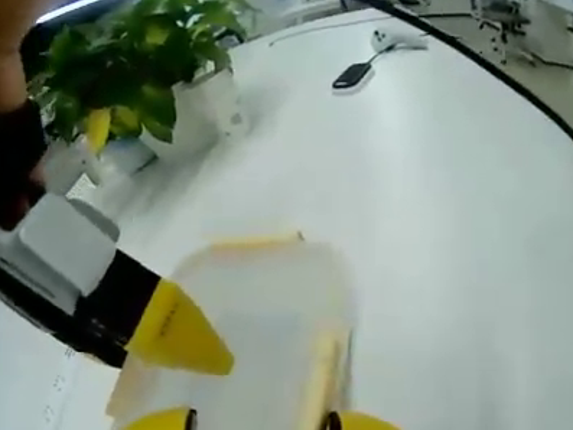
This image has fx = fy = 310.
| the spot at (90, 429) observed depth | 0.187 meters |
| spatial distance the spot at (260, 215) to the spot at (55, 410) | 0.327 meters |
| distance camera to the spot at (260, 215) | 0.314 meters |
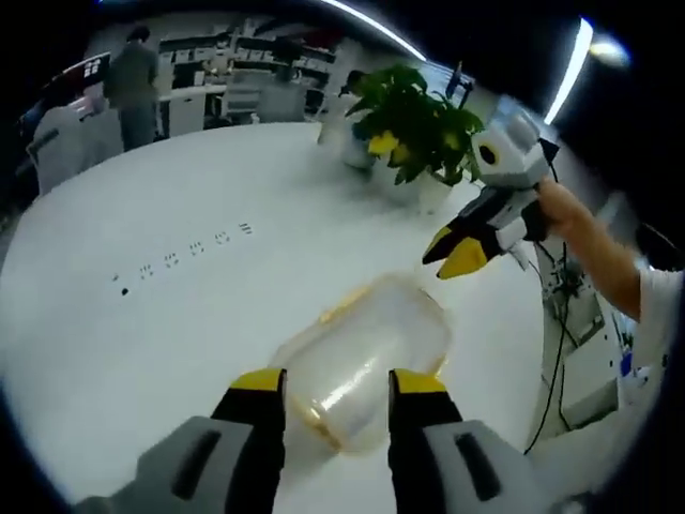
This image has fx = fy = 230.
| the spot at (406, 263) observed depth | 0.392 meters |
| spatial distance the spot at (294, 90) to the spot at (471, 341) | 2.673 meters |
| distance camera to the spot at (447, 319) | 0.329 meters |
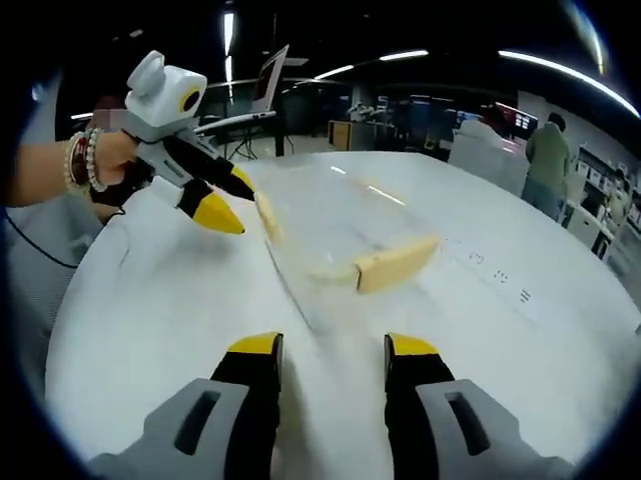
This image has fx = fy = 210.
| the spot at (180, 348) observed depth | 0.121 meters |
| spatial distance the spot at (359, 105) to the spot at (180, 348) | 6.367 meters |
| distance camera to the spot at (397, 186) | 0.428 meters |
